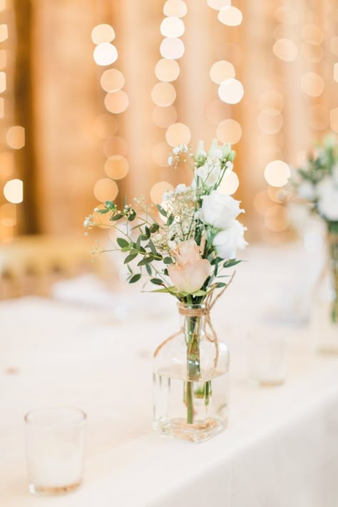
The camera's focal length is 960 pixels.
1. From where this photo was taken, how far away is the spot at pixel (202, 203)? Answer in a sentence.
The distance between the lens and the spot at pixel (202, 203) is 34.5 inches.
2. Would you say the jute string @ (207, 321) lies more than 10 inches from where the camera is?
yep
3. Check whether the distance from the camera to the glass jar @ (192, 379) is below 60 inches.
yep
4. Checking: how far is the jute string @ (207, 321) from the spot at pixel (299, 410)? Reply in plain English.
Straight-line distance, the jute string @ (207, 321) to the spot at pixel (299, 410): 6.2 inches.
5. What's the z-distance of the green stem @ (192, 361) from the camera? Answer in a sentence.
Relative to the camera, the green stem @ (192, 361) sits at a depth of 35.4 inches.
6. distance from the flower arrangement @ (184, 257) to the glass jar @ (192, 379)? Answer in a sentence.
The segment joining the flower arrangement @ (184, 257) and the glass jar @ (192, 379) has a length of 4.8 inches.
